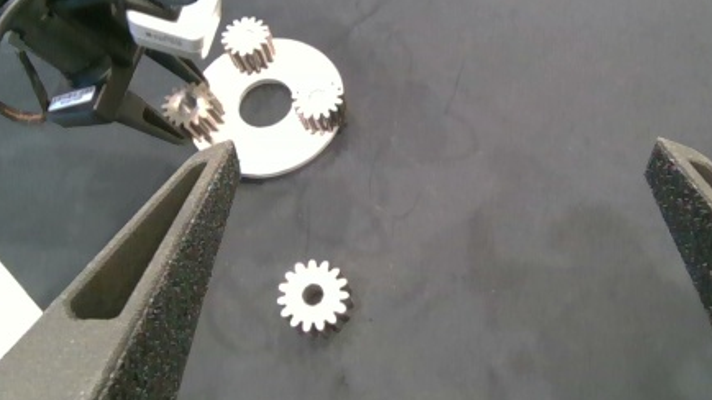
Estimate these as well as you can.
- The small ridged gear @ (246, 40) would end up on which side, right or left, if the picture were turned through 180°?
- Right.
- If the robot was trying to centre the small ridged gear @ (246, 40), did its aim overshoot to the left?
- No.
